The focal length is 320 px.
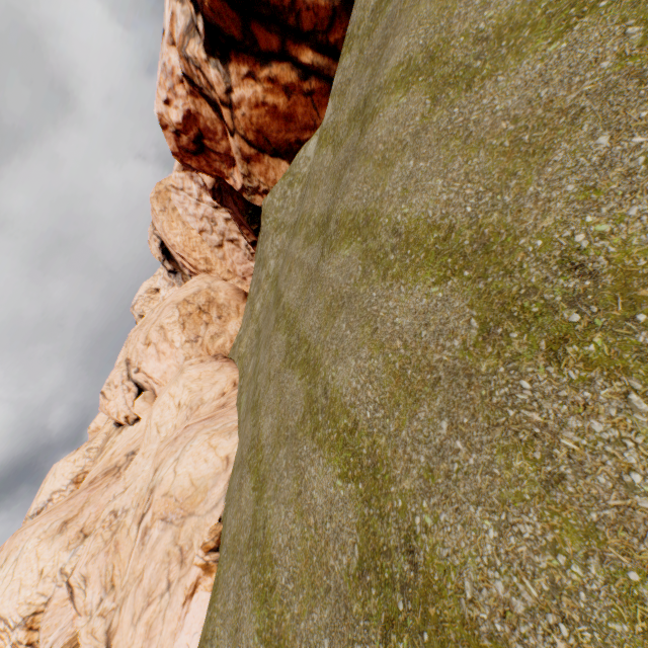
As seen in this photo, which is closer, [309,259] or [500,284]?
[500,284]

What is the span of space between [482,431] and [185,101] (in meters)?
29.8

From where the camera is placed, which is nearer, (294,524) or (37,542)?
(294,524)

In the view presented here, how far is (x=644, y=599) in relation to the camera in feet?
5.97

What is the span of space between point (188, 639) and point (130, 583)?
553cm

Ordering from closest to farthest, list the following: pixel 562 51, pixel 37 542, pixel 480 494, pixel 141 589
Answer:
pixel 480 494, pixel 562 51, pixel 141 589, pixel 37 542

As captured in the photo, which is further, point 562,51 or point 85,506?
point 85,506

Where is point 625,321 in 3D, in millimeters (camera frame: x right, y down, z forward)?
(2201, -18, 2367)

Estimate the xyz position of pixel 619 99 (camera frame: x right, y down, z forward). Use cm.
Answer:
(270, -205, 296)

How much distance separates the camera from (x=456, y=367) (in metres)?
3.54

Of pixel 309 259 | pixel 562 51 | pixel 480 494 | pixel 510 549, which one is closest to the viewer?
pixel 510 549

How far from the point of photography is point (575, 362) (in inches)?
99.5

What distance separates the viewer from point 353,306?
6.04 metres

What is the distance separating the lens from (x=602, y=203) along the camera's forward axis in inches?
110

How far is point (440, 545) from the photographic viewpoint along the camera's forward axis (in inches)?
115

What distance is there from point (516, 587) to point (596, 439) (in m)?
1.19

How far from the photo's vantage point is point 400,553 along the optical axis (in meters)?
3.35

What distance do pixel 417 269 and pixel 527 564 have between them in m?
3.48

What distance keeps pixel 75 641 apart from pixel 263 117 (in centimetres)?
2864

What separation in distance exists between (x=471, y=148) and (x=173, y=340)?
3038 centimetres

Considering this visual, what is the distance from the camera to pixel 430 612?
277 centimetres

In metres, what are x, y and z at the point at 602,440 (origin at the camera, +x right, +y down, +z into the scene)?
(1.91, 0.80, 2.22)

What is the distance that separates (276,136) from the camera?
837 inches
